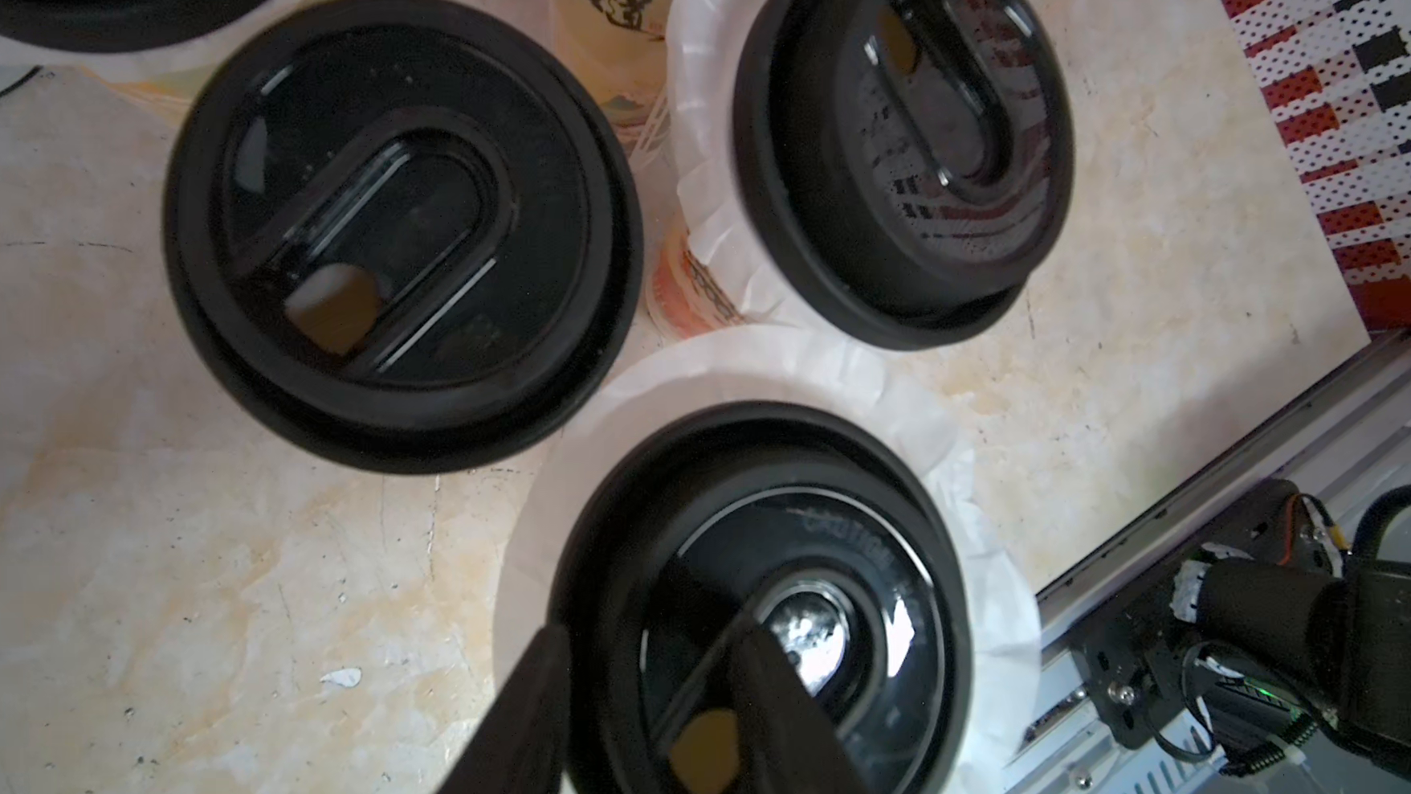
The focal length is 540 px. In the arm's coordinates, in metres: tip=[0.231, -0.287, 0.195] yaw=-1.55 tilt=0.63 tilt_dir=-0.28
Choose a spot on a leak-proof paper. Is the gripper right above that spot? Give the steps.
Leak-proof paper: at (788, 370)
Going straight down, the gripper lands at: (648, 654)
Offset right in the image ≈ 0.034 m
Offset up in the image ≈ 0.047 m
Image right, in the arm's axes = (cos(yaw), sin(yaw)) = (cos(-1.55), sin(-1.55)) = (0.021, -1.000)
Image up, in the arm's axes = (-sin(yaw), cos(yaw)) = (1.000, 0.021)
Move = offset right · image right + offset up · image up = 0.034 · (0.021, -1.000) + 0.047 · (1.000, 0.021) = (0.048, -0.033) m
Goal = tip + move = (0.231, -0.287) + (0.048, -0.033) = (0.279, -0.320) m
Length of the move = √(0.048² + (-0.033)²) = 0.058 m
Lined up (within 0.02 m)? 0.058 ≥ 0.02, so no
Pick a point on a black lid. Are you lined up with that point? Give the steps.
Black lid: at (788, 505)
Going straight down, the gripper lands at: (648, 654)
Offset right in the image ≈ 0.024 m
Offset up in the image ≈ 0.023 m
Image right, in the arm's axes = (cos(yaw), sin(yaw)) = (cos(-1.55), sin(-1.55)) = (0.021, -1.000)
Image up, in the arm's axes = (-sin(yaw), cos(yaw)) = (1.000, 0.021)
Move = offset right · image right + offset up · image up = 0.024 · (0.021, -1.000) + 0.023 · (1.000, 0.021) = (0.024, -0.024) m
Goal = tip + move = (0.231, -0.287) + (0.024, -0.024) = (0.255, -0.311) m
Length of the move = √(0.024² + (-0.024)²) = 0.034 m
Lined up (within 0.02 m)? 0.034 ≥ 0.02, so no
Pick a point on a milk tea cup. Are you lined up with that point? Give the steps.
Milk tea cup: at (603, 38)
Going straight down, the gripper lands at: (648, 654)
Offset right in the image ≈ 0.000 m
Offset up in the image ≈ 0.154 m
Image right, in the arm's axes = (cos(yaw), sin(yaw)) = (cos(-1.55), sin(-1.55)) = (0.021, -1.000)
Image up, in the arm's axes = (-sin(yaw), cos(yaw)) = (1.000, 0.021)
Move = offset right · image right + offset up · image up = 0.000 · (0.021, -1.000) + 0.154 · (1.000, 0.021) = (0.154, 0.003) m
Goal = tip + move = (0.231, -0.287) + (0.154, 0.003) = (0.385, -0.284) m
Length of the move = √(0.154² + 0.003²) = 0.154 m
Lined up (within 0.02 m)? 0.154 ≥ 0.02, so no
